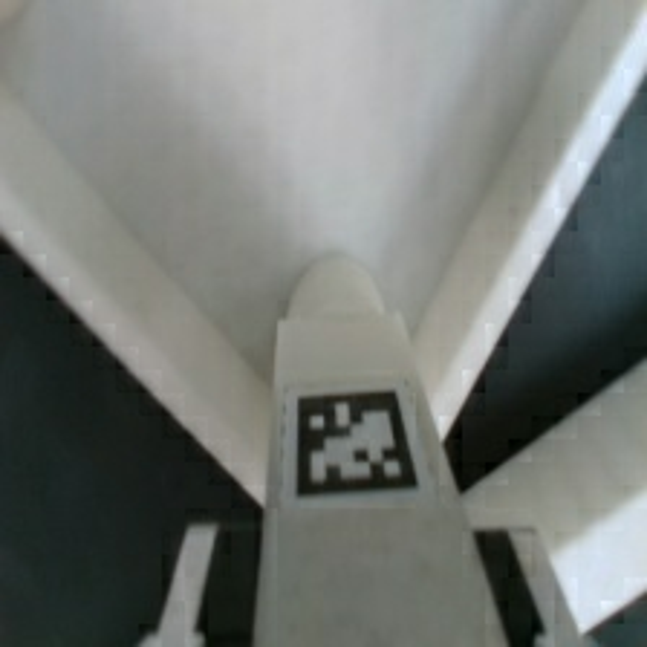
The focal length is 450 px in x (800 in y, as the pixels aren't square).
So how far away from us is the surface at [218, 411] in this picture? The depth is 12.8 cm.
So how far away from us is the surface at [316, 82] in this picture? The depth is 12.9 cm.
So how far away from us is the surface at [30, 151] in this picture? The depth is 12.6 cm.
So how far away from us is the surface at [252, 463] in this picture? The depth is 12.8 cm.
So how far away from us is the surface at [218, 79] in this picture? The depth is 12.8 cm.
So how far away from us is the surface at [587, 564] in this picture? The depth is 13.2 cm.
